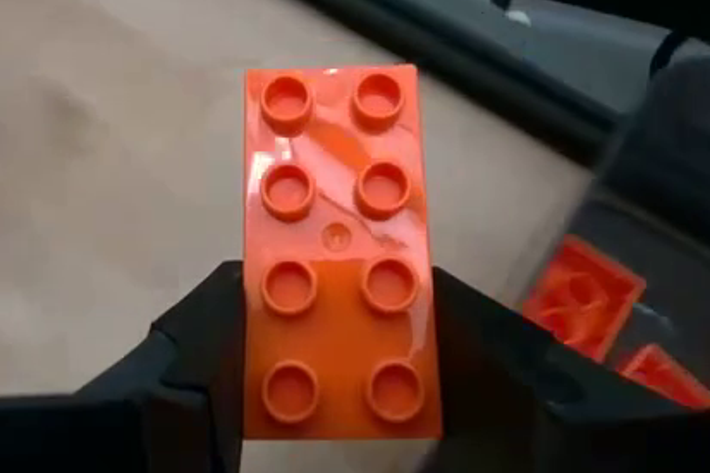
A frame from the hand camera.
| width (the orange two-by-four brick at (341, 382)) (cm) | 3 |
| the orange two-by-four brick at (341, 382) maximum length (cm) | 6 |
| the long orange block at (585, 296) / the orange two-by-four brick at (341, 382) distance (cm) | 15 |
